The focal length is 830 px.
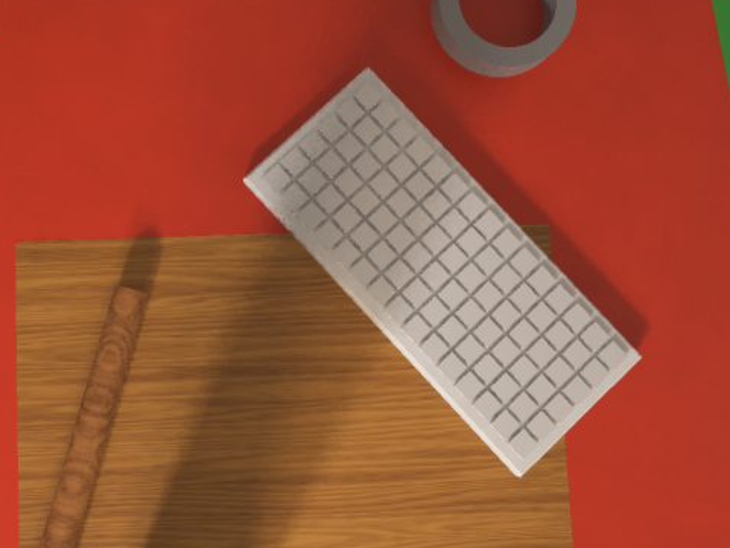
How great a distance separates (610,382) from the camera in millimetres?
654

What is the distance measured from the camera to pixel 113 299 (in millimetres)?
585

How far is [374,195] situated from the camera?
2.070 ft

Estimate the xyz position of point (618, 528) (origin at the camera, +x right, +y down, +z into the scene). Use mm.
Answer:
(187, 191, 659)

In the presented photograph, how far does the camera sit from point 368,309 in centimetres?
62.5

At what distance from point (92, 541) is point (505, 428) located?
0.314m

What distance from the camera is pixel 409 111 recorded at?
25.43 inches

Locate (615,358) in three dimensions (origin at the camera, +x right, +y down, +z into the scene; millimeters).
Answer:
(183, 62, 653)

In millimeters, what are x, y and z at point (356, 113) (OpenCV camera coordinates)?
(-7, -121, 634)

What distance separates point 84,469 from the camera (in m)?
0.567

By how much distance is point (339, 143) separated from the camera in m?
0.630

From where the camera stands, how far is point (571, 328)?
652 mm

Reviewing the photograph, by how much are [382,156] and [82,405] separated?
287 mm

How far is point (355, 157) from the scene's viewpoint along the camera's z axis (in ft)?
2.079
